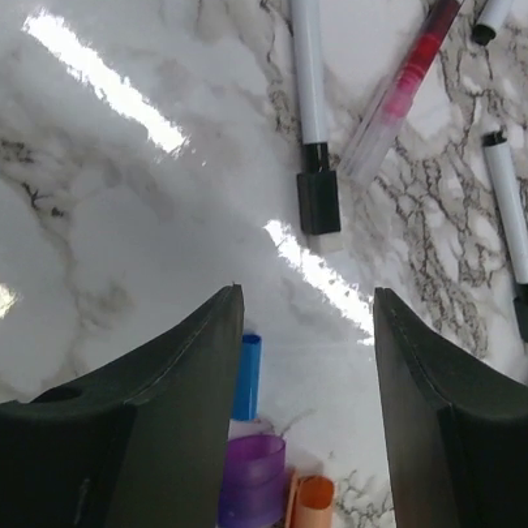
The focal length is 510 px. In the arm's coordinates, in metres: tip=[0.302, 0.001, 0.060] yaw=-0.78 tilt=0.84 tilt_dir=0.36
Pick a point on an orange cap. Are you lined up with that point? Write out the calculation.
Orange cap: at (312, 511)
Going straight down, the gripper lands at: (260, 272)
Gap right in the picture ≈ 0.013 m
Gap up in the picture ≈ -0.091 m
Picture right, in the arm's axes = (cos(yaw), sin(yaw)) = (cos(-0.78), sin(-0.78)) = (0.711, -0.703)
Picture up, in the arm's axes = (-sin(yaw), cos(yaw)) = (0.703, 0.711)
Move = gap right × picture right + gap up × picture up = 0.013 × (0.711, -0.703) + (-0.091) × (0.703, 0.711) = (-0.055, -0.074) m
New position = tip + move = (0.302, 0.001) + (-0.055, -0.074) = (0.247, -0.073) m
Distance to move = √((-0.055)² + (-0.074)²) = 0.092 m
Lined up (within 0.02 m)? 0.092 ≥ 0.02, so no
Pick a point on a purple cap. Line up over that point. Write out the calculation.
Purple cap: at (252, 481)
Going straight down, the gripper lands at: (260, 272)
Gap right in the picture ≈ -0.008 m
Gap up in the picture ≈ -0.076 m
Picture right, in the arm's axes = (cos(yaw), sin(yaw)) = (cos(-0.78), sin(-0.78)) = (0.711, -0.703)
Picture up, in the arm's axes = (-sin(yaw), cos(yaw)) = (0.703, 0.711)
Move = gap right × picture right + gap up × picture up = -0.008 × (0.711, -0.703) + (-0.076) × (0.703, 0.711) = (-0.059, -0.048) m
New position = tip + move = (0.302, 0.001) + (-0.059, -0.048) = (0.243, -0.047) m
Distance to move = √((-0.059)² + (-0.048)²) = 0.076 m
Lined up to begin with (within 0.02 m)? 0.076 ≥ 0.02, so no
